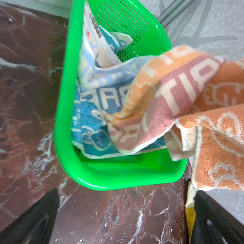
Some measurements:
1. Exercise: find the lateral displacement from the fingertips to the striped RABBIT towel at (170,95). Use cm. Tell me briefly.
5.6 cm to the right to line up with the striped RABBIT towel at (170,95).
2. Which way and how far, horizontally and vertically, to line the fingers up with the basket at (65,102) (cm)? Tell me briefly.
Needs 6.8 cm to the left and 3.1 cm up to point at the basket at (65,102).
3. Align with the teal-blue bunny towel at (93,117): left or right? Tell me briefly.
Pretty sure it's left.
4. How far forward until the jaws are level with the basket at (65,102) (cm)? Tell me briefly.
That'd be 9.2 cm.
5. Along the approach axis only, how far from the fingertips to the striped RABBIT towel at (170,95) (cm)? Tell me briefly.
The striped RABBIT towel at (170,95): 10.1 cm.
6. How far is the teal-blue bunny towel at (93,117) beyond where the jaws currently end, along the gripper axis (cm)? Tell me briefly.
I'd say 13.7 cm.
